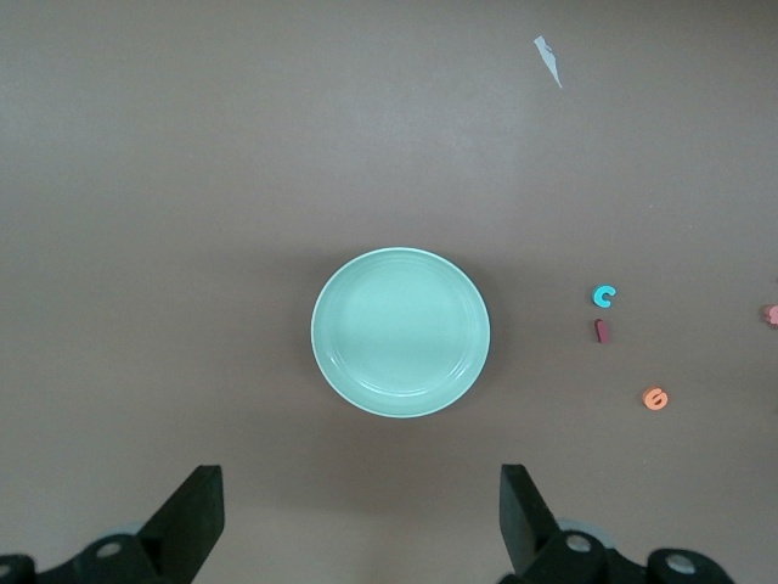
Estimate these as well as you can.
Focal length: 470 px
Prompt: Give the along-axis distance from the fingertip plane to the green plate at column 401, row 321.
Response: around 37.6 cm

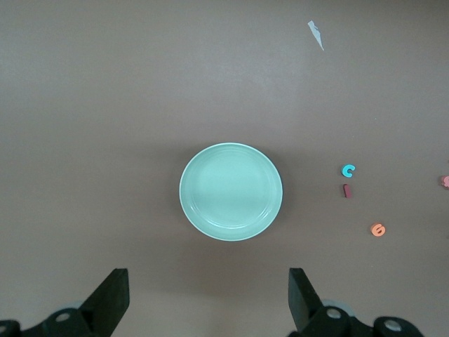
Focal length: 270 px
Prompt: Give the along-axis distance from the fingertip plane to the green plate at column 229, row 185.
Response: around 37.6 cm

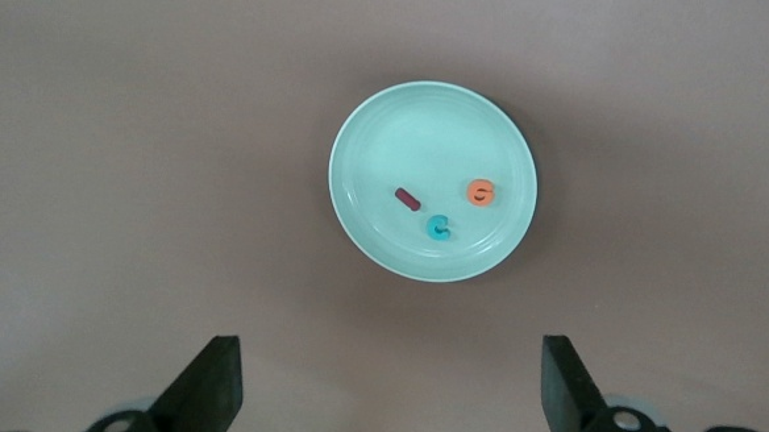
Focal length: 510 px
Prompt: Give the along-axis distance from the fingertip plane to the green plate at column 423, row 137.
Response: around 33.0 cm

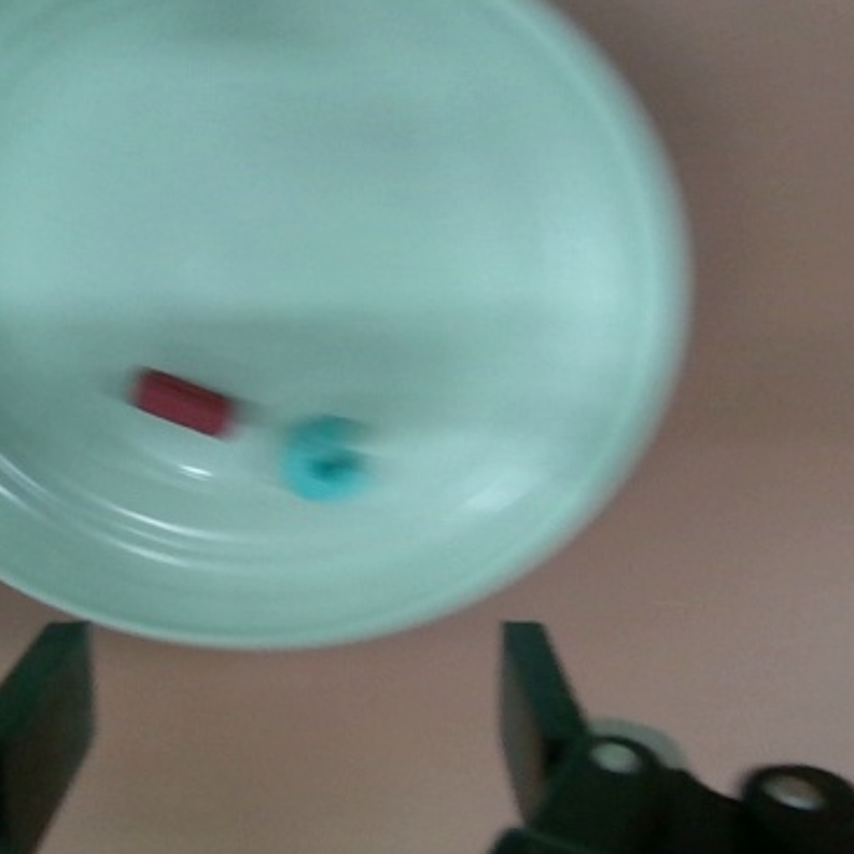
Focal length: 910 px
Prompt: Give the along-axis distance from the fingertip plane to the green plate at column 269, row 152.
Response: around 5.7 cm

